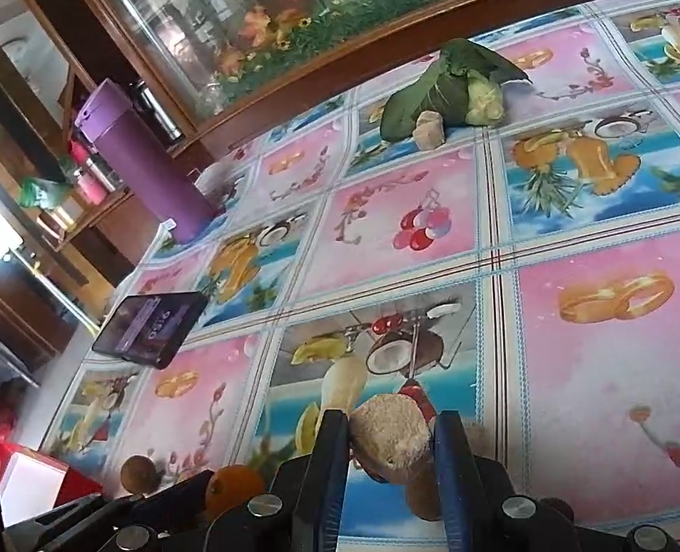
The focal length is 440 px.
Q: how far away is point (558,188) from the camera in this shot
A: The depth is 23.2 cm.
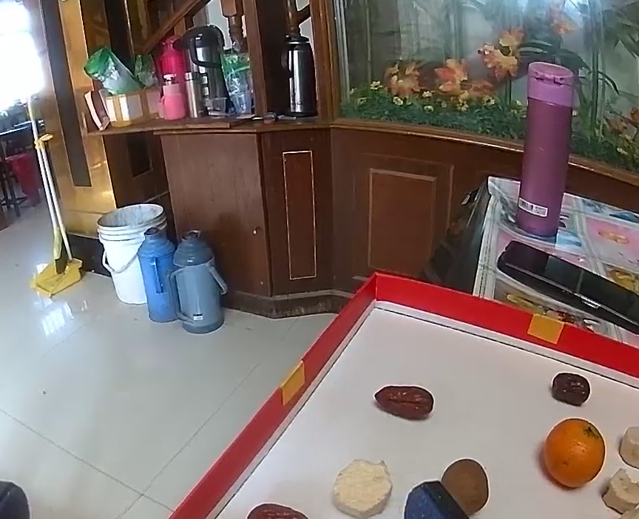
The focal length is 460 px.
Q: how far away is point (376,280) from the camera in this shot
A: The depth is 34.0 cm.
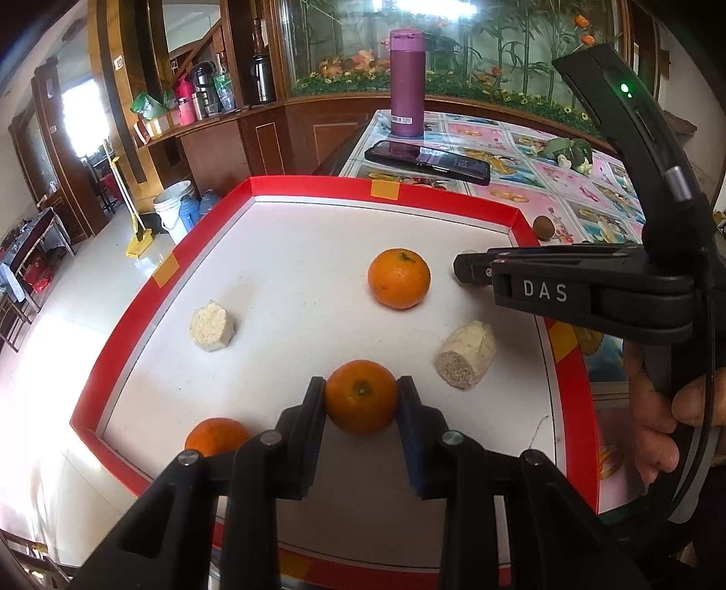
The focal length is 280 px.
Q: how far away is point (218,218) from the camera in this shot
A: The depth is 21.1 cm.
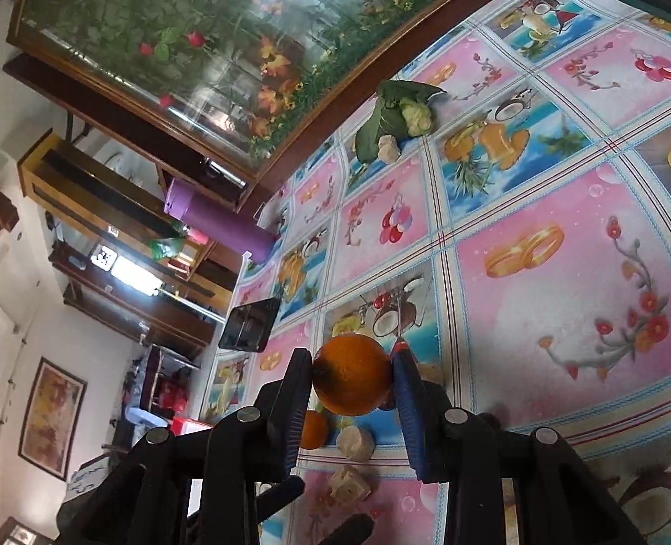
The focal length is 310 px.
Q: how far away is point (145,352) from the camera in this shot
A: The depth is 431.8 cm.
